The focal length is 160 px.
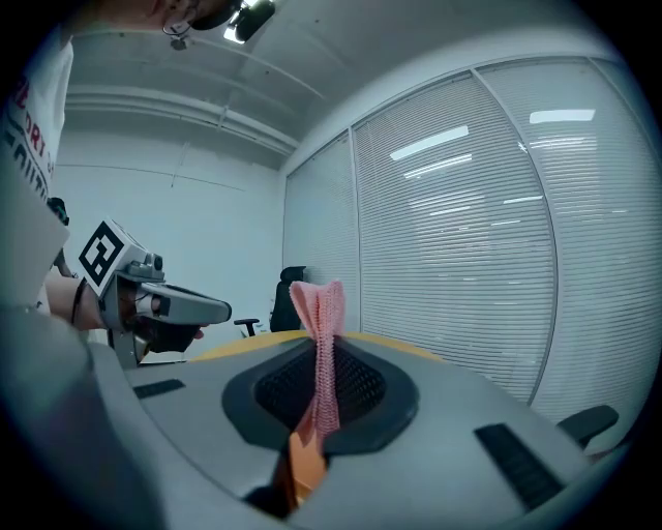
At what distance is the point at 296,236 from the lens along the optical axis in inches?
67.31

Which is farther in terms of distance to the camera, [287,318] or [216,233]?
[216,233]

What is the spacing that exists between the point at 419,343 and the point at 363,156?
1.363 metres

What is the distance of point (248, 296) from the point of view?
1.820 meters

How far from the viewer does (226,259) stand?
1654 mm

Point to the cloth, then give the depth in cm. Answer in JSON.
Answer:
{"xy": [320, 342], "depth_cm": 9.0}

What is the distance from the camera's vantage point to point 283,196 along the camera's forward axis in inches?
77.20

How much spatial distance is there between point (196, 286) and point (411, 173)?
2.228 metres

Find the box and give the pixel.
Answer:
[301, 462]

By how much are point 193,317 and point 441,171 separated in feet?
3.672

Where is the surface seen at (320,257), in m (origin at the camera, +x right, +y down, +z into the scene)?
(-0.092, -0.044, 1.428)

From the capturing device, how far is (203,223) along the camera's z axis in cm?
148.2

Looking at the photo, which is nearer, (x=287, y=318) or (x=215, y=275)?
(x=287, y=318)

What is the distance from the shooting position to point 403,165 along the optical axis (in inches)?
34.11

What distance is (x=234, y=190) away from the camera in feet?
5.669

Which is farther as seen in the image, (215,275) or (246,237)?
(246,237)

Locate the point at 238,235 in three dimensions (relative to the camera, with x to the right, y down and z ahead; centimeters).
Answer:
(-113.5, -32.8, 176.3)

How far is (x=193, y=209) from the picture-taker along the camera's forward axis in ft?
4.613

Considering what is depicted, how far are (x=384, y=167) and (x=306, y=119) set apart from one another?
5.632ft
